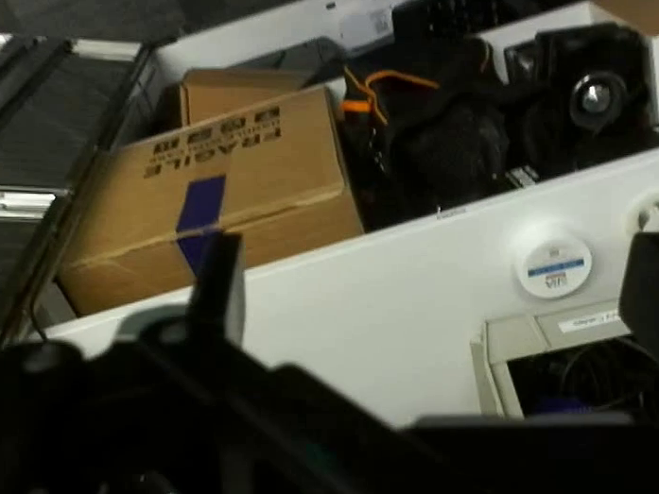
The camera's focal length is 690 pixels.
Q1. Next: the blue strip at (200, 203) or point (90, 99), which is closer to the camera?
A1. The blue strip at (200, 203) is nearer the lens.

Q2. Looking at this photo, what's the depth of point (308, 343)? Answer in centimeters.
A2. The depth is 67.1 cm.

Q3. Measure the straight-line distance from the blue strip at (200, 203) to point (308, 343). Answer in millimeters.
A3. roughly 217 mm

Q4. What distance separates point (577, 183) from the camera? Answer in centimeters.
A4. Looks like 60.5 cm.

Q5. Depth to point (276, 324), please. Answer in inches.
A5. Roughly 25.9 in from the viewpoint.

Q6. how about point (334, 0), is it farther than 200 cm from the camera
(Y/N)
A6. N

